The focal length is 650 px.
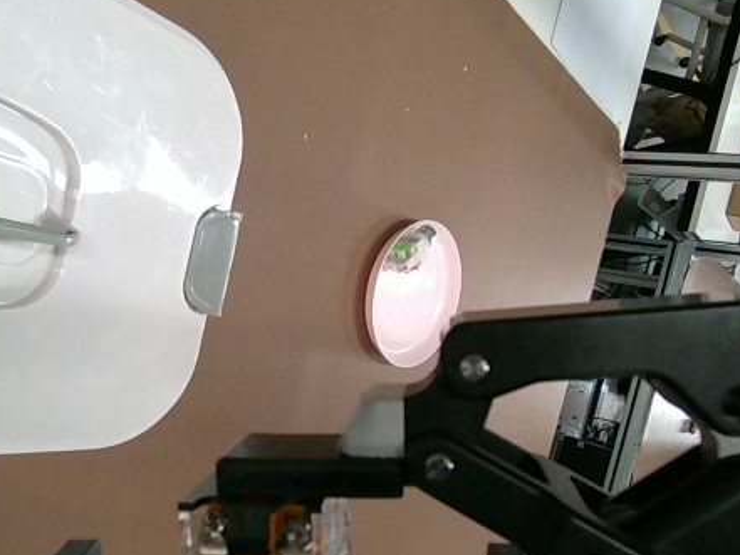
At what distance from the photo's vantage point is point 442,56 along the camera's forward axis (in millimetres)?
792

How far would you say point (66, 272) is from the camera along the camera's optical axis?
1.037ft

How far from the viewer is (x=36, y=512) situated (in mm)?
475

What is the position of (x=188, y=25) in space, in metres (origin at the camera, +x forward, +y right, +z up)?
(0.523, -0.144, 0.199)

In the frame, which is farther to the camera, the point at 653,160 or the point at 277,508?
the point at 653,160

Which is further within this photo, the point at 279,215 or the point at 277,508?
the point at 279,215

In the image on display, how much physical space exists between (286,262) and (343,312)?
11.0cm

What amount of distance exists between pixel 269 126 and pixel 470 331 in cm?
49.7

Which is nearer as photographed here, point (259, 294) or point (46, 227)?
point (46, 227)

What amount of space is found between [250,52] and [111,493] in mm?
397

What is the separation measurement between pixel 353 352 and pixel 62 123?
0.49 meters

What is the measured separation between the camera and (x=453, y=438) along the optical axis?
14.1cm

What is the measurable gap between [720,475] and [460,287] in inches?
30.65

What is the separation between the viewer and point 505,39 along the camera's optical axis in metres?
0.90

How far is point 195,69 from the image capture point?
358 mm

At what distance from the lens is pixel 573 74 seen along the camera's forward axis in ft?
3.54

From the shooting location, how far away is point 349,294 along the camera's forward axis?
728 mm

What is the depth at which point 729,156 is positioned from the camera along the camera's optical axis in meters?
1.16

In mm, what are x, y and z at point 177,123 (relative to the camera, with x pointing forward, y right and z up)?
(355, -105, 83)

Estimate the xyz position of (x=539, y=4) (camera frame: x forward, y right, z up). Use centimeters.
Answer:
(95.8, 23.6, 38.2)

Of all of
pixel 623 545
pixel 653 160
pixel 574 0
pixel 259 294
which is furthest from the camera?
pixel 653 160

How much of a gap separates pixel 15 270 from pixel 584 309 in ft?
0.86

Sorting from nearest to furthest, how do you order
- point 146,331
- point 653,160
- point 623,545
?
point 623,545 < point 146,331 < point 653,160
